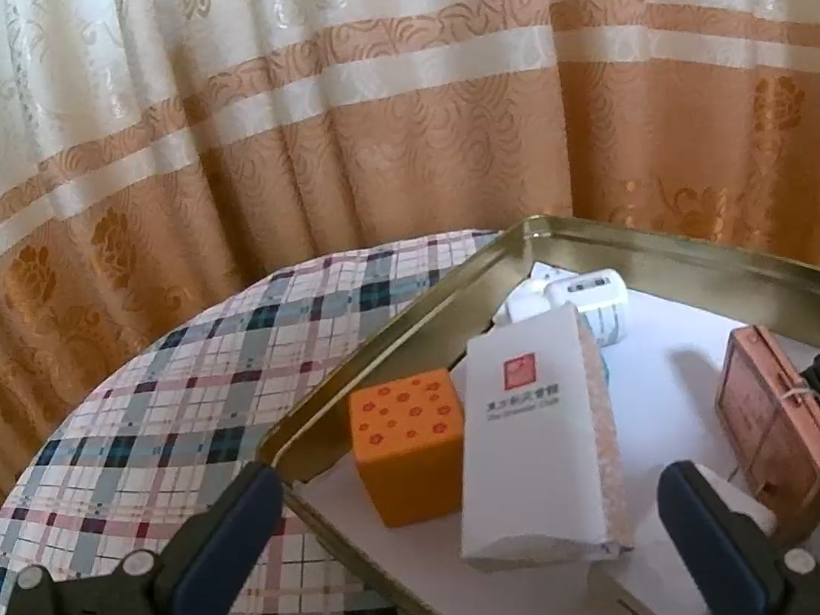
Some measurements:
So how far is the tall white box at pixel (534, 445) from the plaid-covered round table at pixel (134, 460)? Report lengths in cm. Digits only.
23.2
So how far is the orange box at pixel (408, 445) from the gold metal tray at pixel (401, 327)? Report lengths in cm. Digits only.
6.6
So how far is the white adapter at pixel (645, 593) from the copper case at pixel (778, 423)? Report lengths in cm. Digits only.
7.1
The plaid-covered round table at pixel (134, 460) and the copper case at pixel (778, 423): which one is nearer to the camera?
copper case
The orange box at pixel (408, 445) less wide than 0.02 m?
Nope.
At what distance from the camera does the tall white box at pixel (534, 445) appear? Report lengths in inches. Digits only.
4.8
